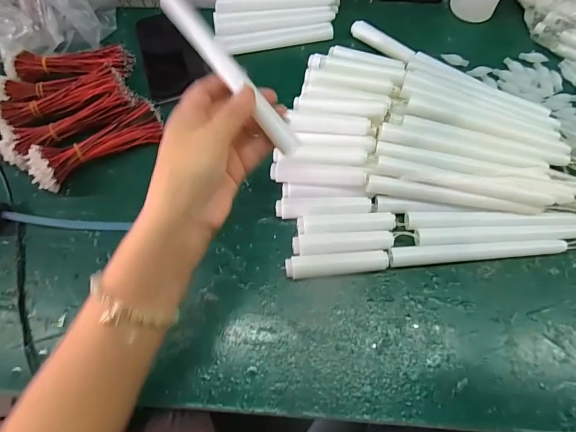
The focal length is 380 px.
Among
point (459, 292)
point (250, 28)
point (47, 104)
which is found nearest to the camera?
point (459, 292)

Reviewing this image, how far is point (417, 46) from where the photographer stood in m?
0.47

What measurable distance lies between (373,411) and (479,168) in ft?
0.76

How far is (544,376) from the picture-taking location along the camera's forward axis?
1.019 feet

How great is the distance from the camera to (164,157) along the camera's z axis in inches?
9.67

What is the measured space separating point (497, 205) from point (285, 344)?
225mm

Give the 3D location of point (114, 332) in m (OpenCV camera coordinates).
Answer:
(-0.108, 0.072, 0.238)

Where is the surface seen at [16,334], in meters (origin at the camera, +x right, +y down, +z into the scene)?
(-0.244, 0.106, 0.338)

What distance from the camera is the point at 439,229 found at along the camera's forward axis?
354 mm

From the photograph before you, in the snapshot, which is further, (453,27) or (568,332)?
(453,27)

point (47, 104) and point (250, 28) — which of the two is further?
point (250, 28)

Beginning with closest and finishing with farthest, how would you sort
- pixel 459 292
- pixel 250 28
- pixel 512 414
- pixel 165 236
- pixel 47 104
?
pixel 165 236, pixel 512 414, pixel 459 292, pixel 47 104, pixel 250 28

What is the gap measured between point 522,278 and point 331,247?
0.17m

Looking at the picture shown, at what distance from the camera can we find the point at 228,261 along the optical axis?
361 millimetres

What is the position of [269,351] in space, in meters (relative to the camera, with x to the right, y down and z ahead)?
(-0.016, 0.113, 0.327)

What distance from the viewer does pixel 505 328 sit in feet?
1.08

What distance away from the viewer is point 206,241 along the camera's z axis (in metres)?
0.26

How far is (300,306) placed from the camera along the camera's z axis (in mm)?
341

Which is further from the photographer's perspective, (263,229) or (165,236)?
(263,229)

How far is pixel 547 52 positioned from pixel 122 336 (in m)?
0.53

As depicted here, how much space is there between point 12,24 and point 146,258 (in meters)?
0.40

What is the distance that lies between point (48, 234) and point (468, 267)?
1.321 feet

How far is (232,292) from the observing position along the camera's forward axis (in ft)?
1.15
